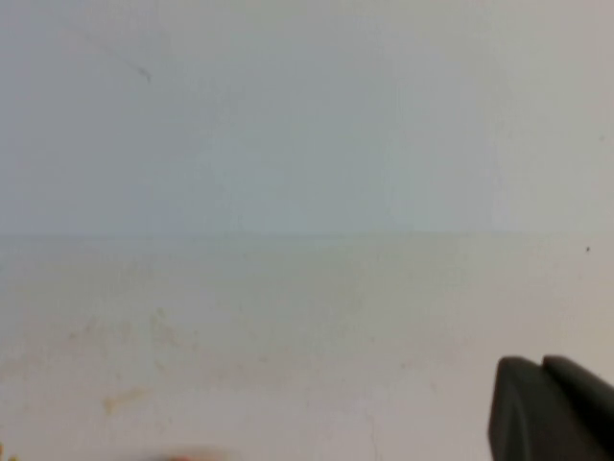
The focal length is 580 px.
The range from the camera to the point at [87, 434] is 43.8 centimeters.
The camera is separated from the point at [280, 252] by 55.9 centimeters.
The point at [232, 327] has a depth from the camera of 49.8 centimeters.
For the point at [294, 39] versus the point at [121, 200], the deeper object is the point at [121, 200].
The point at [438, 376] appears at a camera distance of 44.3 centimeters.
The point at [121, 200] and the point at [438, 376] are 35.2 centimeters apart.
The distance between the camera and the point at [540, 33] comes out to 45.1 centimeters.
